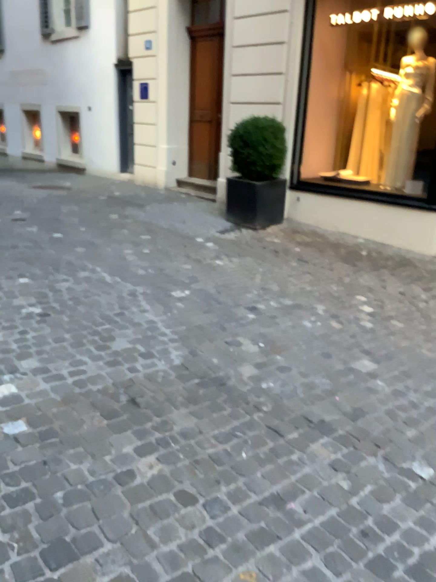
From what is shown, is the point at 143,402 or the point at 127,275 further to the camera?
the point at 127,275

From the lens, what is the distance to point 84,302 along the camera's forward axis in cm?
353

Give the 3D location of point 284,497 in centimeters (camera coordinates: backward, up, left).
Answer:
(-187, -82, -26)

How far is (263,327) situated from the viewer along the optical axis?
3514mm

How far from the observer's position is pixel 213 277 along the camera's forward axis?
447 cm

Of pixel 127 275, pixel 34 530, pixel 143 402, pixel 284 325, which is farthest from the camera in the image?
pixel 127 275

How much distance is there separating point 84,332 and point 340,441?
65.6 inches

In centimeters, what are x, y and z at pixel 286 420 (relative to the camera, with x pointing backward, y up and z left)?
(-239, -66, -34)

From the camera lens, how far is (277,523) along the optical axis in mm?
1746

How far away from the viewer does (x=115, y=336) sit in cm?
305

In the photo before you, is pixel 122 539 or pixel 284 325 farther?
pixel 284 325

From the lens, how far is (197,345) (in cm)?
310

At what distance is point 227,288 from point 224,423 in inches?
78.7

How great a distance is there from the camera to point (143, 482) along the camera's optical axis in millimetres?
1859

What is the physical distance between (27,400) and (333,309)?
2621 millimetres

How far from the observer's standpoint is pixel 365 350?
11.0 ft

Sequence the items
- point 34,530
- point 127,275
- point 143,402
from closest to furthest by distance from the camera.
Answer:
point 34,530, point 143,402, point 127,275

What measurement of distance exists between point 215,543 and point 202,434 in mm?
609

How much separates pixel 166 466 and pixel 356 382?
1.38 meters

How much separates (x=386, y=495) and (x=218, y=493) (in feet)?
2.24

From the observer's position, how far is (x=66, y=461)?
6.26 ft

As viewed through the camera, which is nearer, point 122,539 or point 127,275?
point 122,539

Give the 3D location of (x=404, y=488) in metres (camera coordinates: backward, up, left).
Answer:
(-2.01, -0.84, -0.77)
